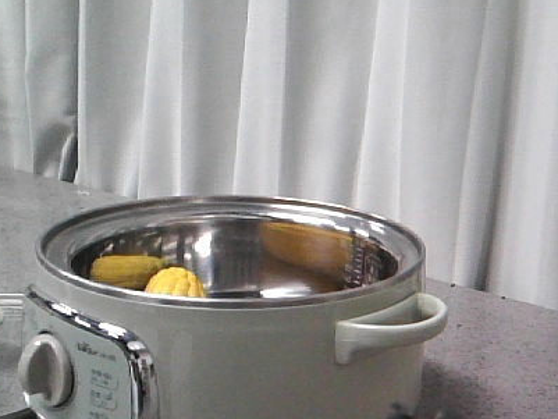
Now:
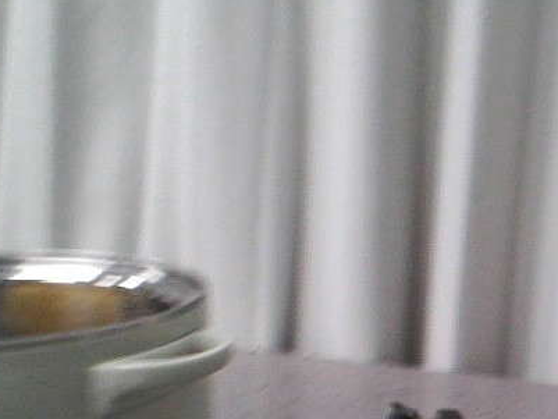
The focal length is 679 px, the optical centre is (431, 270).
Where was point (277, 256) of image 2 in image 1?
[483, 200]
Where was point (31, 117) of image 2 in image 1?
[279, 54]
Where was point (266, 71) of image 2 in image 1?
[490, 15]
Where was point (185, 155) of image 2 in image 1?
[408, 97]
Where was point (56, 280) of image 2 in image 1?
[303, 221]
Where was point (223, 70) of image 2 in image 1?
[449, 13]
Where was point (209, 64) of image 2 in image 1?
[436, 8]
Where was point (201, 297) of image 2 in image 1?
[421, 260]
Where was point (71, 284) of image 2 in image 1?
[315, 226]
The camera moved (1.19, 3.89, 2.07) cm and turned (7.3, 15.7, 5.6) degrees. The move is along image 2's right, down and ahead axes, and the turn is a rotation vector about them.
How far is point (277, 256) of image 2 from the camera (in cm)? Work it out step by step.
In image 1: (483, 200)
Lens distortion: small
With the camera's turn undone = (483, 200) rotated by (-7.3, -15.7, -5.6) degrees = (292, 291)
Parallax in y = 291 − 256 = 35 px
Pixels from centre = 291 − 270 = 21 px
Depth = (focal length × move down − pixels from centre × move ahead) / parallax = (679 × 3.89 − 21 × 2.07) / 35 = (2641.31 − 43.47) / 35 = 2597.84 / 35 = 74.2 cm
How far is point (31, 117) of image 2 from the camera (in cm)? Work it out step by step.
In image 1: (279, 54)
Lens distortion: small
With the camera's turn undone = (279, 54) rotated by (-7.3, -15.7, -5.6) degrees = (55, 155)
Parallax in y = 155 − 117 = 38 px
Pixels from centre = 155 − 270 = -115 px
Depth = (focal length × move down − pixels from centre × move ahead) / parallax = (679 × 3.89 − (-115) × 2.07) / 38 = (2641.31 − (-238.05)) / 38 = 2879.36 / 38 = 75.8 cm
